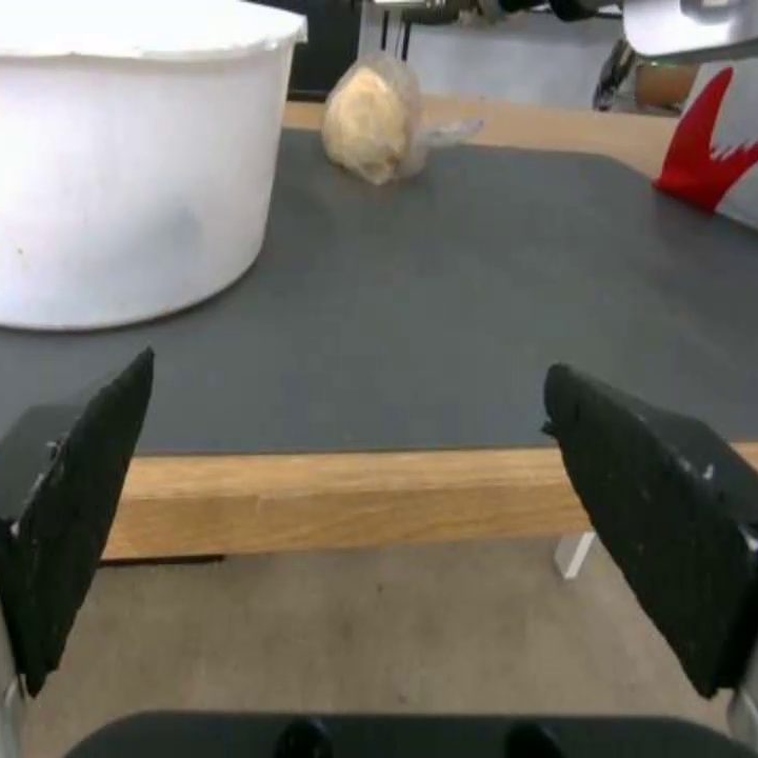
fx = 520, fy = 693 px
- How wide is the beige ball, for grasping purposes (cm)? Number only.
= 8.9
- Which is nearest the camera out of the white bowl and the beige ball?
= white bowl
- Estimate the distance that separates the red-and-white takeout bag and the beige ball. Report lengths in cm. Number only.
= 29.8
